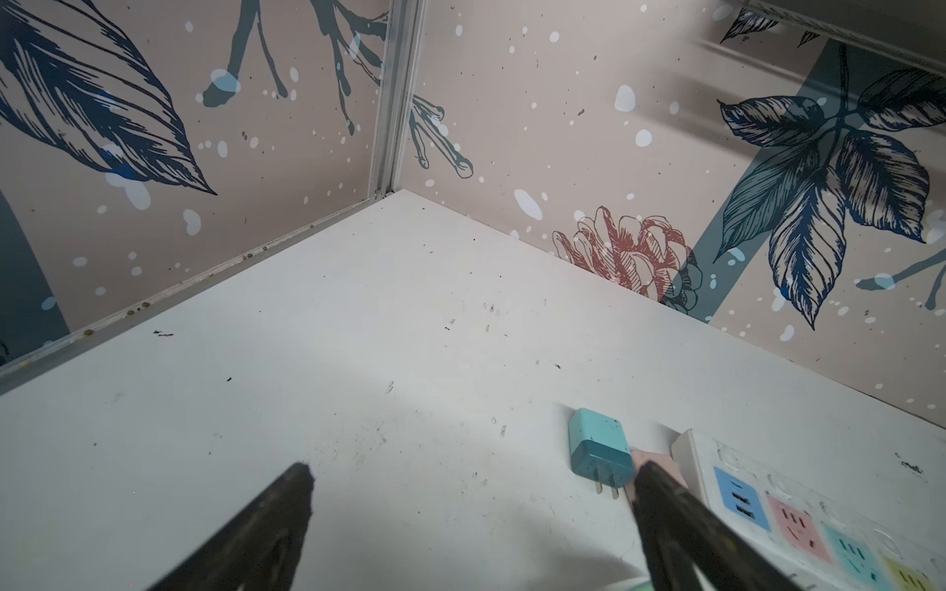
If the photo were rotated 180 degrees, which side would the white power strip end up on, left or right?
left
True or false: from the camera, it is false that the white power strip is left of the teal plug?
true
